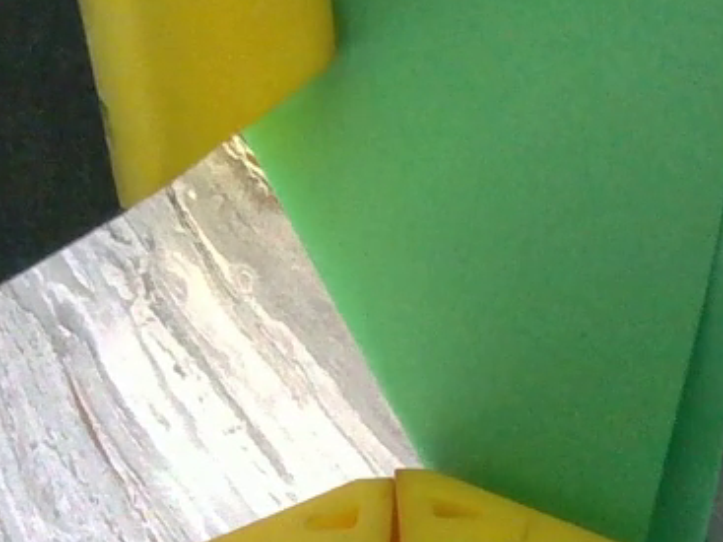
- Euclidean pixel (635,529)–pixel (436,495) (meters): 0.024
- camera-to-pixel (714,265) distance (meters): 0.078
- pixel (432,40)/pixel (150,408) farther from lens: pixel (150,408)
